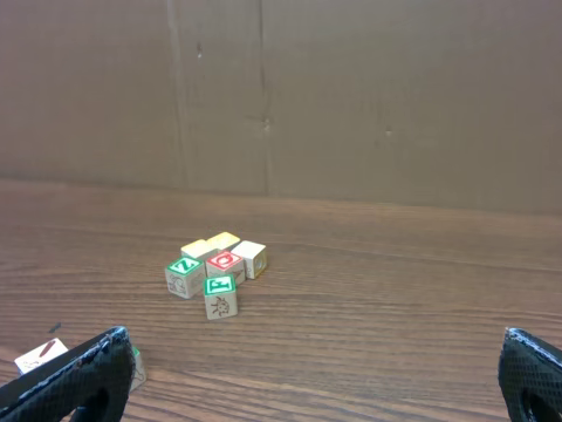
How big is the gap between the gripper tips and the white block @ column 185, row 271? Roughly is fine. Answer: 0.33 metres
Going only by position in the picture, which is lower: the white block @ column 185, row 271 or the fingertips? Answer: the fingertips
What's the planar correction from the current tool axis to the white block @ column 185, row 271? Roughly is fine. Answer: left by 0.14 metres, down by 0.15 metres
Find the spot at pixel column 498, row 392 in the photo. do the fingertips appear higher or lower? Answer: higher
